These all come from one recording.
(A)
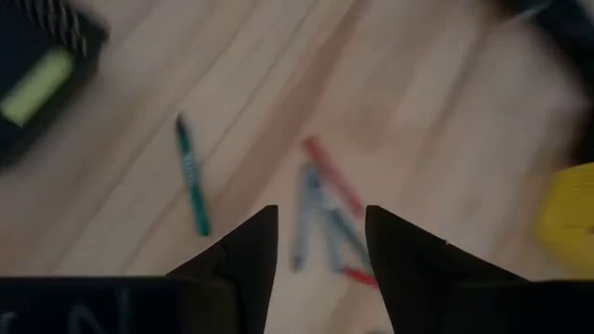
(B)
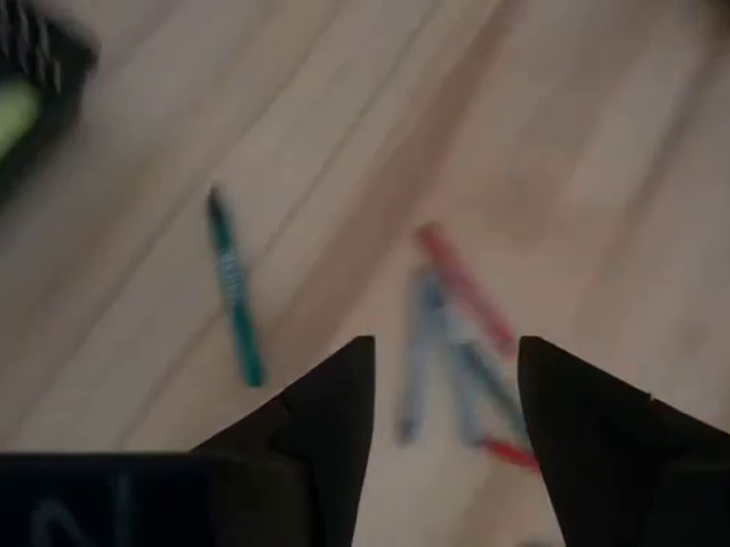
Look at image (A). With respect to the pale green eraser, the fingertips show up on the right side of the frame.
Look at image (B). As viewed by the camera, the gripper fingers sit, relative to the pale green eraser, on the right.
